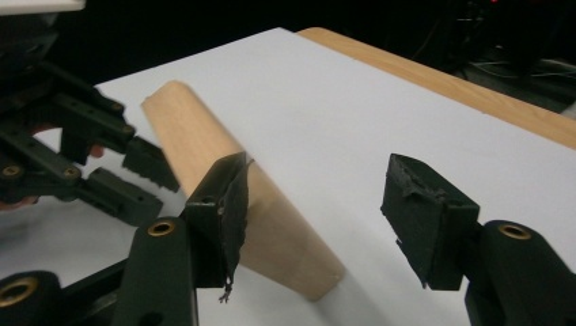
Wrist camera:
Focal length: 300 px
Taking depth into account, what's the distance between pixel (438, 181) and pixel (482, 76)? I need it in cm. No need to be exact. Just the number. Answer: 182
I'm trying to tell which is farther from the camera, pixel (438, 181) or pixel (203, 155). Answer: pixel (203, 155)
how far is it pixel (284, 102) to pixel (527, 155)
I need it in cm. No need to be exact. Just the number. Answer: 26
Distance of pixel (531, 91) from the lens? I need it in cm. No need to be exact. Just the number. Answer: 141
Which of pixel (527, 155) and pixel (284, 102) is at the front, depth-wise? Answer: pixel (527, 155)
Pixel (482, 76) — depth? I need it in cm. No need to be exact. Just the number. Answer: 154
For this image, determine the depth of pixel (491, 235). I need it in cm. No need to be exact. Just the number. Answer: 6
